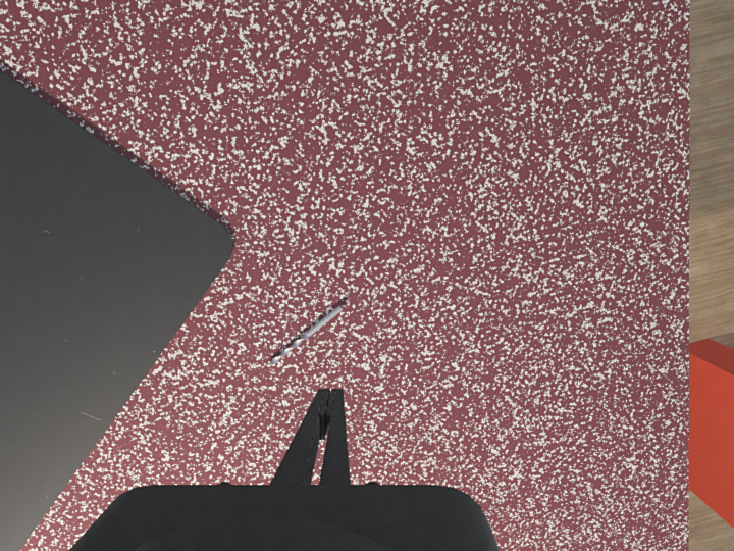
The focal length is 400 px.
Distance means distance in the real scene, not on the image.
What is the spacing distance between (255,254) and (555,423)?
0.235 meters

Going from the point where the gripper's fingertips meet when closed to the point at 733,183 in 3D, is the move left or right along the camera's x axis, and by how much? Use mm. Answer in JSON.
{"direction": "right", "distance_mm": 1103}

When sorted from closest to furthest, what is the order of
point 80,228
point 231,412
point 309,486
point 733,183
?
point 309,486 → point 80,228 → point 231,412 → point 733,183

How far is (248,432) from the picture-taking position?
0.261 m

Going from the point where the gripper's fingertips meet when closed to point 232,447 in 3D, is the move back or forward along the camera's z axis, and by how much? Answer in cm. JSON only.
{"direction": "forward", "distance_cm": 8.7}

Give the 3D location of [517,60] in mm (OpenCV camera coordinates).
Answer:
(82, -118, 219)

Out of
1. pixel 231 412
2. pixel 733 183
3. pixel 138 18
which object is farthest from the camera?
pixel 733 183

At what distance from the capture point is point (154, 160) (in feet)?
0.703

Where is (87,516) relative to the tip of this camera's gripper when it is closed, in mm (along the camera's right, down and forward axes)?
(-170, 106, 90)

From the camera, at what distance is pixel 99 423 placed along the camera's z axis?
0.248 metres

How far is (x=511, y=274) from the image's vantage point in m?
0.251

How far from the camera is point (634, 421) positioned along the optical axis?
0.289 m

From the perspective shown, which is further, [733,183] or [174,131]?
[733,183]

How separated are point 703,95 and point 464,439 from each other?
1.352 metres

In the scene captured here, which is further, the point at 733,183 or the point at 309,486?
the point at 733,183

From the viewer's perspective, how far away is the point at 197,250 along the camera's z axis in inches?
8.93

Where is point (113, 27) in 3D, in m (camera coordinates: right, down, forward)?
(-0.125, -0.122, 0.197)

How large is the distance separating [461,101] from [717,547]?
2.214 metres

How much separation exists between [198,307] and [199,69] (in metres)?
0.129

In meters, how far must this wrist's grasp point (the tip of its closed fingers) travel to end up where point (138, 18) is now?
0.206

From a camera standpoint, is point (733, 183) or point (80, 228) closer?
point (80, 228)

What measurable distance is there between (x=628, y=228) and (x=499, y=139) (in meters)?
0.103

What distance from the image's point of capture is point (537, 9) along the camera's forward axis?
0.214 metres

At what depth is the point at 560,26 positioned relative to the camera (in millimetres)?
217

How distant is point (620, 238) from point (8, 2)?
1.155 ft

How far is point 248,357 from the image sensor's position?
248mm

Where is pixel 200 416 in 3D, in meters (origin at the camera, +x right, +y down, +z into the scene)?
(-0.106, 0.090, 0.255)
